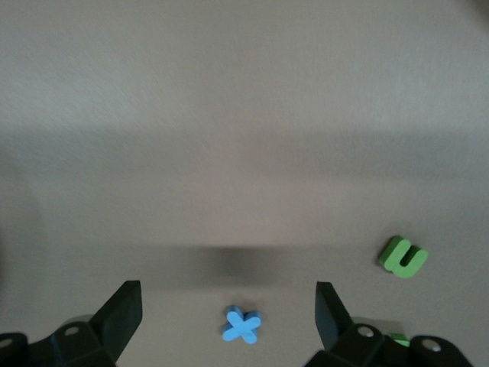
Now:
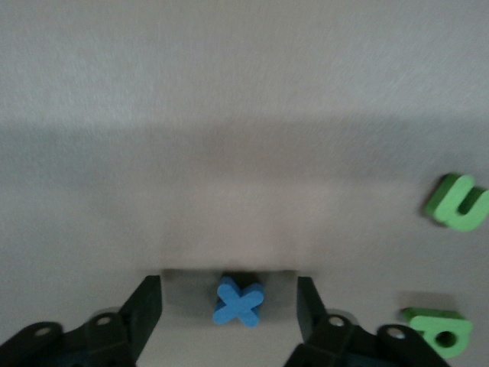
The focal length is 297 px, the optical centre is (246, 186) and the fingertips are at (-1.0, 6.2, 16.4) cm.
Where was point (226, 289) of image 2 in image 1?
[233, 315]
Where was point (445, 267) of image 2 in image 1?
[393, 301]
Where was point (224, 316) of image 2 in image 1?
[231, 334]
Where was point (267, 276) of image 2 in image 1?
[264, 306]
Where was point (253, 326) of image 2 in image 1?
[252, 343]
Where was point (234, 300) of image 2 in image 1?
[239, 323]
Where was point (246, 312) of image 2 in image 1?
[247, 332]
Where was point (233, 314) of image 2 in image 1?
[238, 333]
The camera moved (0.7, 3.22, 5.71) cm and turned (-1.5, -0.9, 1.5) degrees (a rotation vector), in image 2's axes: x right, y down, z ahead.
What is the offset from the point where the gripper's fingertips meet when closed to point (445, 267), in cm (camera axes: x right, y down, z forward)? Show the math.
Same point in image 1: (393, 301)
Lens distortion: small
With the camera's turn undone = (393, 301) rotated by (1.5, 0.9, -1.5) degrees = (400, 289)
Disparity in x = 400 − 445 = -45 px
Pixels from centre = 400 − 246 = 154 px
Depth = (focal length × move right − pixels from centre × move ahead) ÷ disparity = (297 × 0.7 − 154 × 5.71) ÷ (-45) = (207.9 − 879.34) ÷ (-45) = -671.44 ÷ (-45) = 14.9 cm
Right of the camera = (x − centre x) × depth ÷ focal length = (445 − 246) × 14.9 ÷ 297 = 10.0 cm
Down from the camera = (y − centre y) × depth ÷ focal length = (267 − 186) × 14.9 ÷ 297 = 4.1 cm
From the fingertips = (right, down, depth) − fingertips = (10.0, 4.1, 14.9) − (-1.0, 6.2, 16.4) = (11.0, -2.1, -1.5) cm
Between the fingers? no
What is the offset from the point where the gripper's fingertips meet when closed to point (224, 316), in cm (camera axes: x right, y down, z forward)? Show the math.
Same point in image 1: (231, 334)
Lens distortion: small
With the camera's turn undone = (231, 334) rotated by (1.5, 0.9, -1.5) degrees = (240, 325)
Disparity in x = 240 − 224 = 16 px
Pixels from centre = 240 − 246 = -6 px
Depth = (focal length × move right − pixels from centre × move ahead) ÷ disparity = (297 × 0.7 − (-6) × 5.71) ÷ 16 = (207.9 − (-34.26)) ÷ 16 = 242.16 ÷ 16 = 15.1 cm
Right of the camera = (x − centre x) × depth ÷ focal length = (224 − 246) × 15.1 ÷ 297 = -1.1 cm
Down from the camera = (y − centre y) × depth ÷ focal length = (316 − 186) × 15.1 ÷ 297 = 6.6 cm
From the fingertips = (right, down, depth) − fingertips = (-1.1, 6.6, 15.1) − (-1.0, 6.2, 16.4) = (-0.1, 0.4, -1.3) cm
Between the fingers? yes
